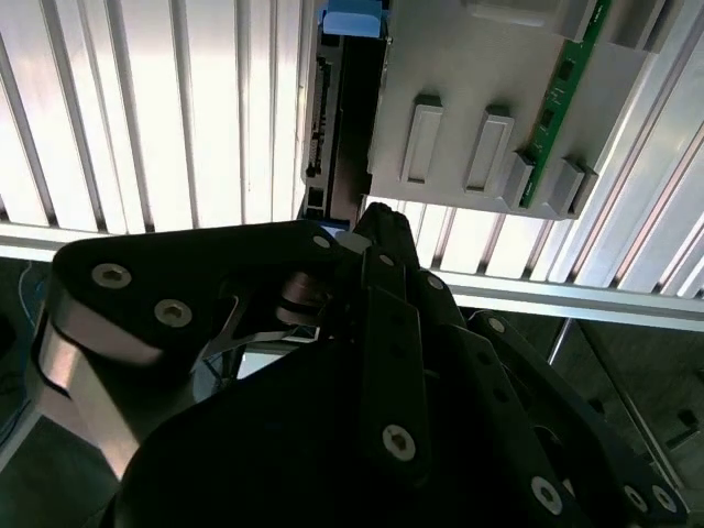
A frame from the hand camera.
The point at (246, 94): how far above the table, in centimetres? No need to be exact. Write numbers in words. Zero centimetres.
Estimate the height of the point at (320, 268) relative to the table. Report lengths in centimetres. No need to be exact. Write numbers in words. Twenty-one centimetres.
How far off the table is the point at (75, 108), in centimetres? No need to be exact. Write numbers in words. Zero centimetres.
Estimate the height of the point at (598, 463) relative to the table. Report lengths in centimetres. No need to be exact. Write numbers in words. Twenty-five centimetres.
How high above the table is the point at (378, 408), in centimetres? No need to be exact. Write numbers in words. Twenty-six centimetres.
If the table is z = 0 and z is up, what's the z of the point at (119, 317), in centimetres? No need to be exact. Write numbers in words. Twenty-five centimetres.
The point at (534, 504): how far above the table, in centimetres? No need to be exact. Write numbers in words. Twenty-seven centimetres.
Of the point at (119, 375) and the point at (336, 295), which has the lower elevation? The point at (336, 295).
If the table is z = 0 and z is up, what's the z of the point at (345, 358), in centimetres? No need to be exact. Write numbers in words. Twenty-four centimetres.
